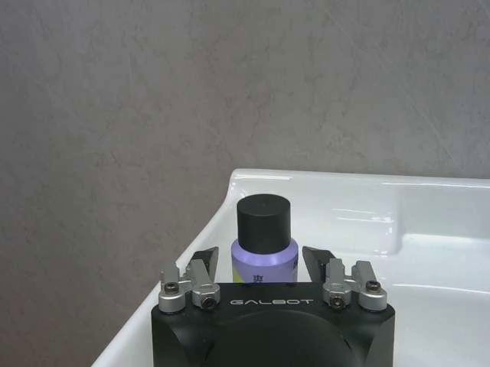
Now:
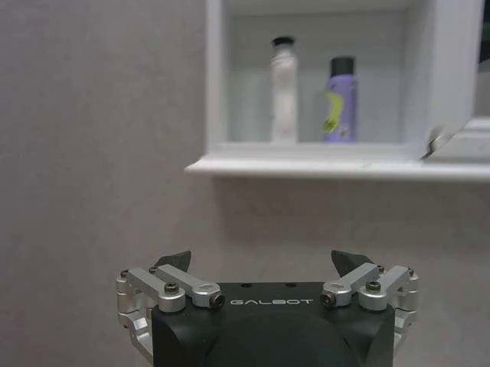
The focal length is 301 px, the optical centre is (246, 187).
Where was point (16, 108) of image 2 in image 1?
out of view
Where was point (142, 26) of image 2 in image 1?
out of view
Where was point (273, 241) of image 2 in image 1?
out of view
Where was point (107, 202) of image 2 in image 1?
out of view
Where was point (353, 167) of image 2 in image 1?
out of view
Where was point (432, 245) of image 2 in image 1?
out of view
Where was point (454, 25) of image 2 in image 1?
out of view
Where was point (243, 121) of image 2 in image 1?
out of view
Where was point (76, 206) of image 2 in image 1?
out of view
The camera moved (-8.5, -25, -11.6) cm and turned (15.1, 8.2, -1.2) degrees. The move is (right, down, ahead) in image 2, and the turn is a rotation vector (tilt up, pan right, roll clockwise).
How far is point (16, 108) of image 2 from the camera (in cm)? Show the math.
Match in image 1: out of view, so can't triangulate
Depth ≈ 52.8 cm
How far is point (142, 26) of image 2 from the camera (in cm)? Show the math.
Match in image 1: out of view, so can't triangulate
Depth ≈ 49.3 cm
